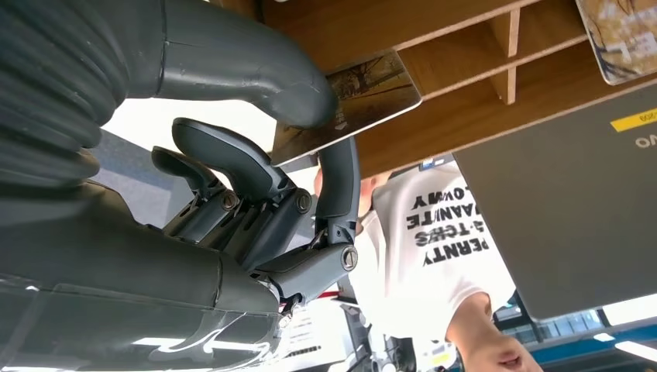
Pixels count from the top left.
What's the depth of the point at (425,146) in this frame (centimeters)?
16.0 cm
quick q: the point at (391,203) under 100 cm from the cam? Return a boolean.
true
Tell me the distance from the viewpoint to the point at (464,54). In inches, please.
5.4 in
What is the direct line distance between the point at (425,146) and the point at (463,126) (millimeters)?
20 mm
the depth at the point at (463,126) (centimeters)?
15.7 cm
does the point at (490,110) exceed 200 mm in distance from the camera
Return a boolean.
false
